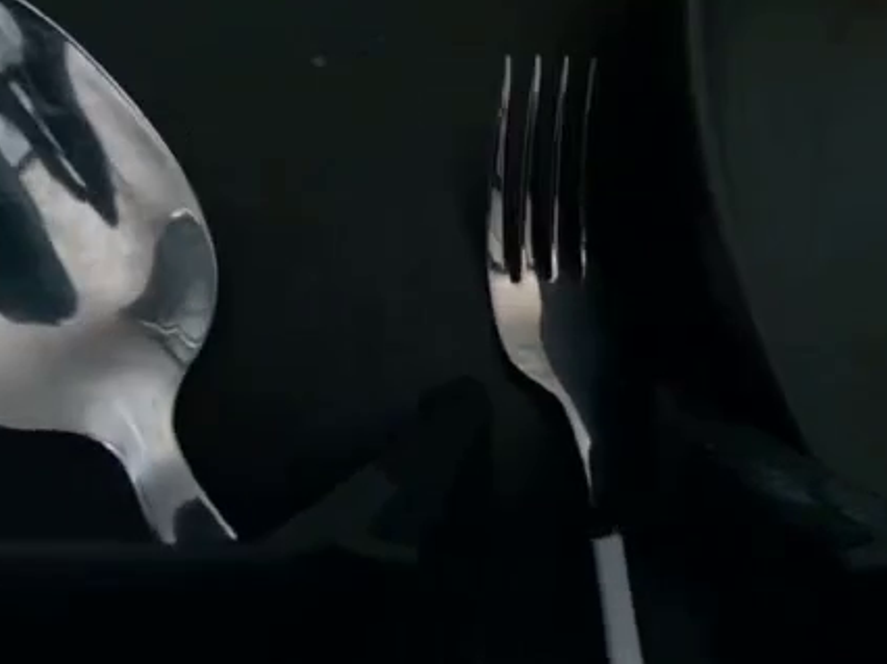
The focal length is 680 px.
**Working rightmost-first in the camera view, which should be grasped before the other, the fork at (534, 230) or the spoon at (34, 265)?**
The fork.

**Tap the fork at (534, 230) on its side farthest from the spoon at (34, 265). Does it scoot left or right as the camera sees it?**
Left.

